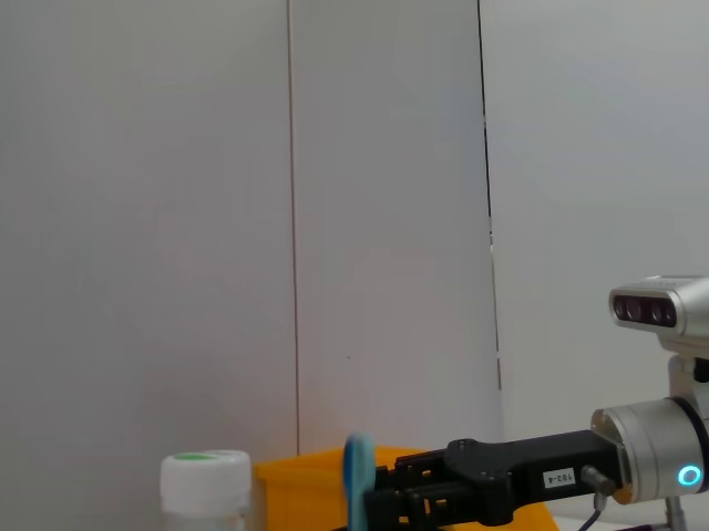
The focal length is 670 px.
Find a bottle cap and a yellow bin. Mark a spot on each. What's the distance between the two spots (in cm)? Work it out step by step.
Bottle cap: at (205, 470), depth: about 23.7 cm
Yellow bin: at (305, 481), depth: about 55.1 cm
Gap across the image: about 10.4 cm
Depth gap = 55.1 - 23.7 = 31.4 cm
Total distance = sqrt(gap across the image^2 + depth gap^2) = sqrt(10.4^2 + 31.4^2) = 33.1 cm
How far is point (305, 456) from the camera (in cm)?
62.5
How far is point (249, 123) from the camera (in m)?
0.624
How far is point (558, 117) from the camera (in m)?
0.918
